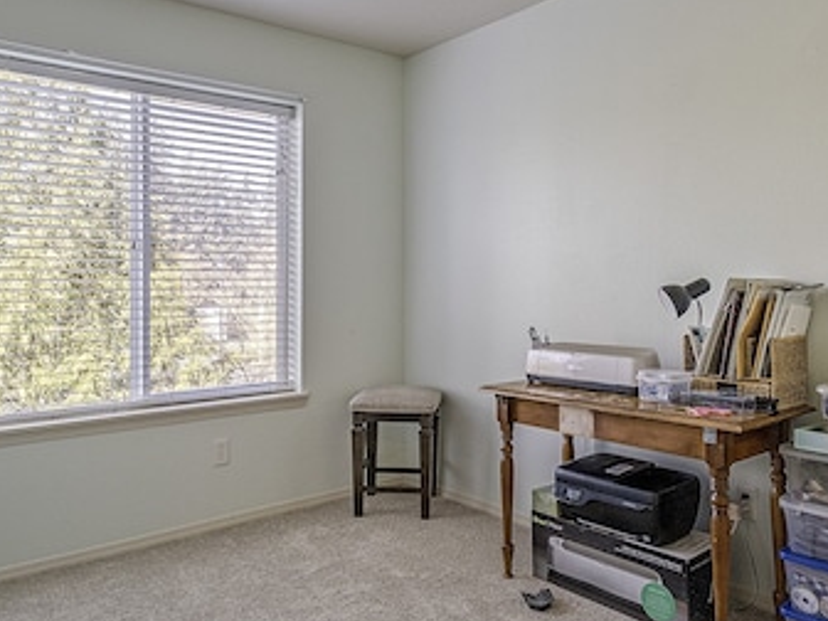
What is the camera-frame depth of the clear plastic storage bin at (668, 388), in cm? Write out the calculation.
Edges: (637, 385), (691, 389)
Physical size parallel to the image plane ≈ 18.3 cm
Size in the image = √((691 − 637)² + (389 − 385)²) = 54 px
Focal length ≈ 680 px
Depth = focal length × physical size / size in the image = 680 × 18.3 / 54 = 230.4 cm
